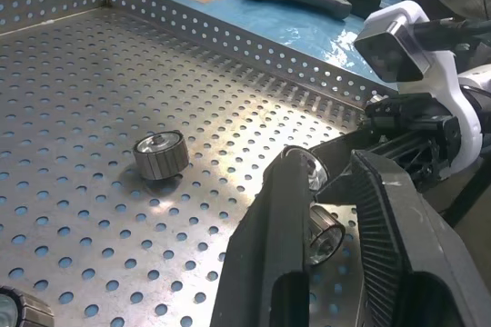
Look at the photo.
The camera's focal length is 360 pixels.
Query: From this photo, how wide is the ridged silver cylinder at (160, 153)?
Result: 3.2 centimetres
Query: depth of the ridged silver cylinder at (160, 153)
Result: 22.7 centimetres
